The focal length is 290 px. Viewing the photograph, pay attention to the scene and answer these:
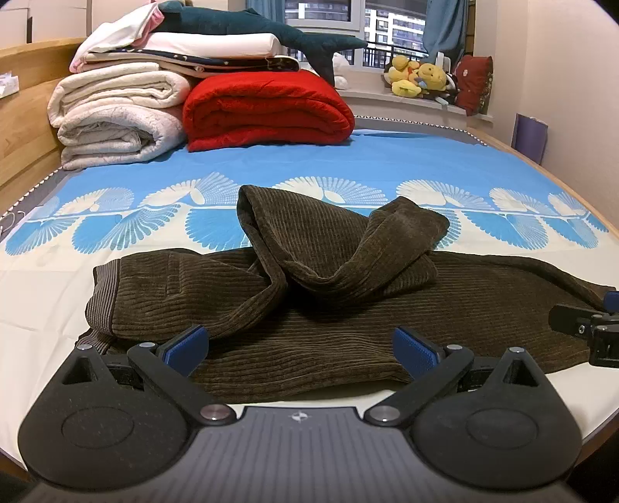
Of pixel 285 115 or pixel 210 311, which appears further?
pixel 285 115

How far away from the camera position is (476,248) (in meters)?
0.488

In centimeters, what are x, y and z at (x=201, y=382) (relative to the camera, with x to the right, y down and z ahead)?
(-10.5, 12.9, 26.9)

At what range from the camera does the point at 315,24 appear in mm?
1652

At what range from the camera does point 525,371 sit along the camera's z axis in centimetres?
7.0

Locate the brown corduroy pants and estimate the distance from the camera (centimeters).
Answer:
(310, 310), 36.3 centimeters

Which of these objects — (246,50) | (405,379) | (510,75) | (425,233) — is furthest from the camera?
(510,75)

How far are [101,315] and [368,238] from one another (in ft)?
1.173

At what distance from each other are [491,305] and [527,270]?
0.161 m

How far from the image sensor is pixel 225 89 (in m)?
0.765

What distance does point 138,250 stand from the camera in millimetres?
461

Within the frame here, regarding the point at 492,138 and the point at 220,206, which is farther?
the point at 492,138

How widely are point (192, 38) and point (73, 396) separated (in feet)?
3.785

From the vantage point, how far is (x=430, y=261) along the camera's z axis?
40.6 cm

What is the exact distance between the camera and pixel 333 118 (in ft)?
2.874

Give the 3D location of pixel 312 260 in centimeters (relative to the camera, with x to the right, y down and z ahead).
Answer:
(1.2, 0.2, 35.4)

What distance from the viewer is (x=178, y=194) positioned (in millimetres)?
622

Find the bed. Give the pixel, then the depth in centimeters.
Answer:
[387,163], 83.0 centimeters

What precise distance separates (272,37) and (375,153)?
0.558 m
